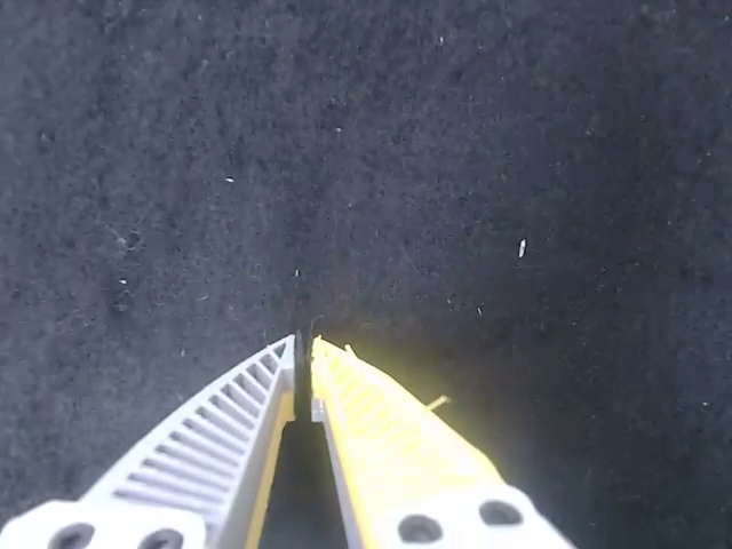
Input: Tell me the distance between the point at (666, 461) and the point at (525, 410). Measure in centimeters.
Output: 3.9cm
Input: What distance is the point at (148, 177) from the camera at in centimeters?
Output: 13.5cm
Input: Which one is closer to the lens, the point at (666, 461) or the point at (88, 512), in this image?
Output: The point at (88, 512)
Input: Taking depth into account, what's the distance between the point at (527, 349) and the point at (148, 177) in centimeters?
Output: 10.8cm
